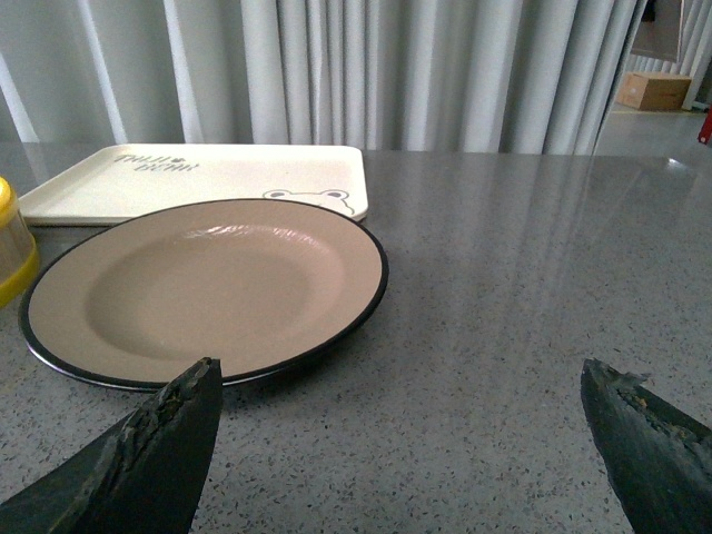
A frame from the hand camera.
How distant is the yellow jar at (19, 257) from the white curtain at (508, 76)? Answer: 65.3cm.
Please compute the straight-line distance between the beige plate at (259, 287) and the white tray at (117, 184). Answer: 36.2cm.
